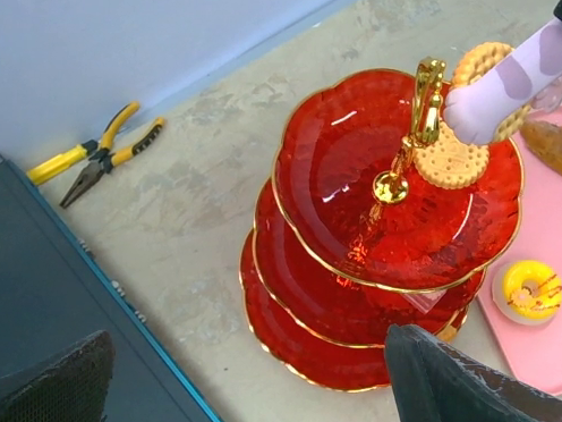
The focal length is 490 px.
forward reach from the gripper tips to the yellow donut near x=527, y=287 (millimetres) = 232
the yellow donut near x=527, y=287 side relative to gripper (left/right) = right
